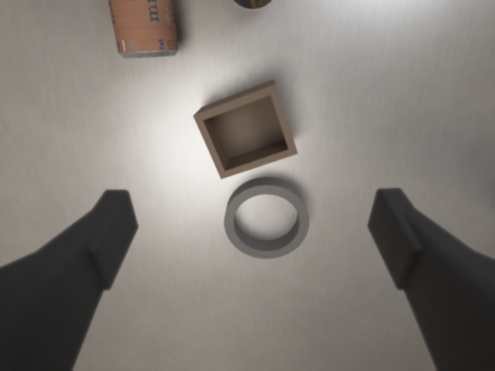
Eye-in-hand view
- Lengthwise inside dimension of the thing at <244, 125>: 2.6 in
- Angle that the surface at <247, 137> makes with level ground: 0°
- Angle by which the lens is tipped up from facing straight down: 24°
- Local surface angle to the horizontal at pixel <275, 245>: 89°
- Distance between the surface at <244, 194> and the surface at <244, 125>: 2.9 in
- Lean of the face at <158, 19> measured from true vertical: 46°
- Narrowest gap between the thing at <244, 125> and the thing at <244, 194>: 1.1 in
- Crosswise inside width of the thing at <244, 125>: 2.1 in
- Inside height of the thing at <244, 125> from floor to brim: 1.5 in
